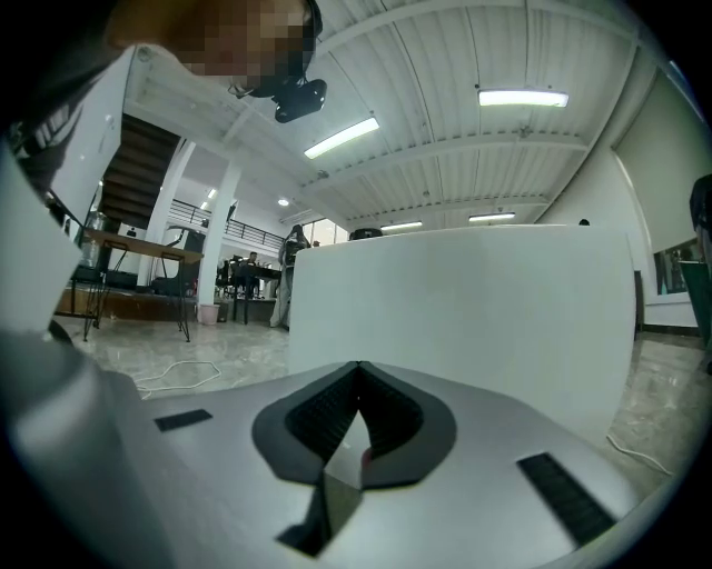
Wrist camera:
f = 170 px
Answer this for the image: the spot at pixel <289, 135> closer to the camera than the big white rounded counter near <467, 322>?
No.

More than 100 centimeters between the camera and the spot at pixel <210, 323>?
Yes.

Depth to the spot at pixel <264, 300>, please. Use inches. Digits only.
102.4

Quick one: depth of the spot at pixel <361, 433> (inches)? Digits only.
11.2

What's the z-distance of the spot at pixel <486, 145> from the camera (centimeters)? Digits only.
172.2

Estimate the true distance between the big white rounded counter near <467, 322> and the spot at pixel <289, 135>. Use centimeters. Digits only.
336.2

